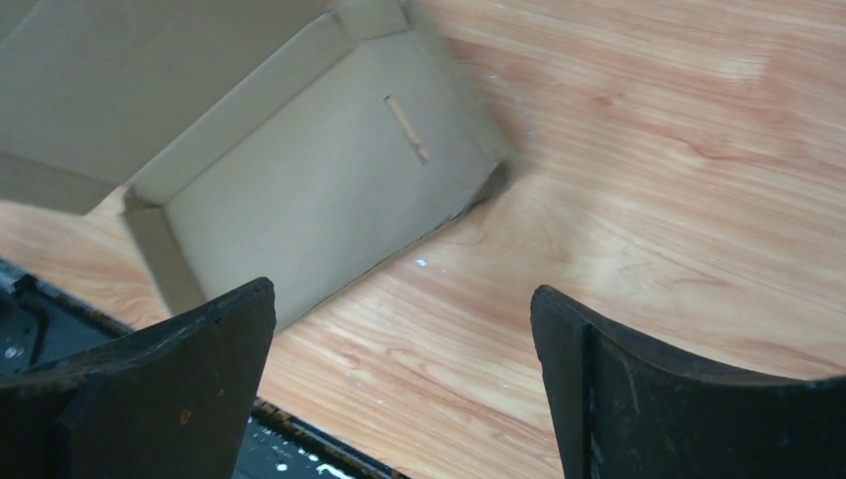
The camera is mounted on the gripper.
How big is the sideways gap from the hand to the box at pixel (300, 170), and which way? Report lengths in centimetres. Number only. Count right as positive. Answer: -7.4
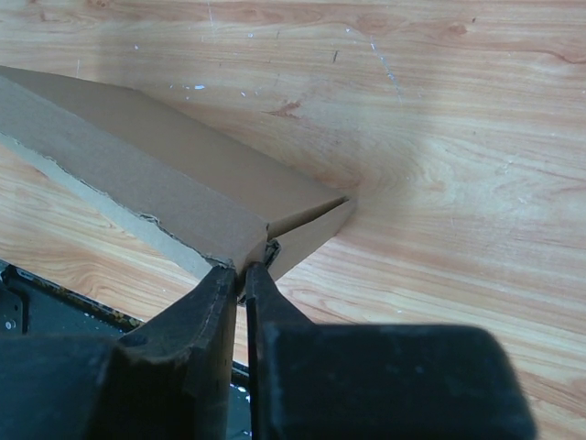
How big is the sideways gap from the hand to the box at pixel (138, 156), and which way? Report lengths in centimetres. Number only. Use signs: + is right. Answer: -4.4
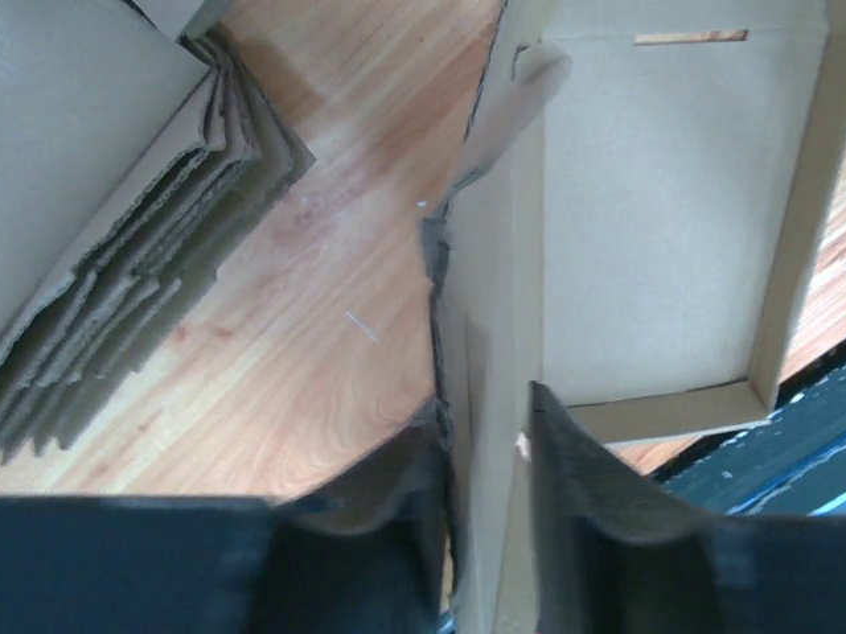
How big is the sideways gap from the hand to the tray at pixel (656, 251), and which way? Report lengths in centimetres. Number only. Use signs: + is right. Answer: +8.0
